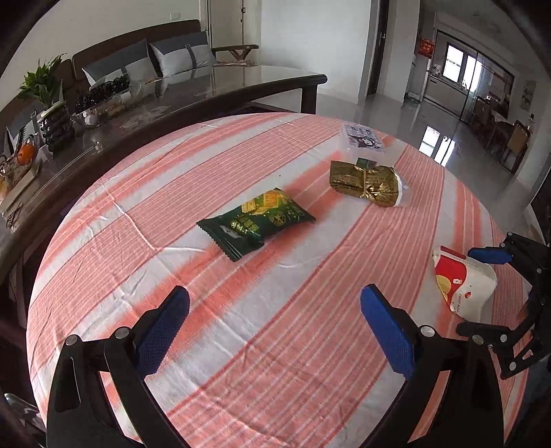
Q: Could you estimate how far the dark wooden table at pixel (x=193, y=93) is from the camera? Reply in plain English. It may not be in the frame, in which case answer "none".
A: From where the picture was taken, the dark wooden table at pixel (x=193, y=93) is about 40.9 centimeters away.
Q: Point to a gold wrapper. It may not be in the frame, in which case answer "none".
A: (x=365, y=181)
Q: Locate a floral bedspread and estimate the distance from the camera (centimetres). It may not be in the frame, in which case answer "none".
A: none
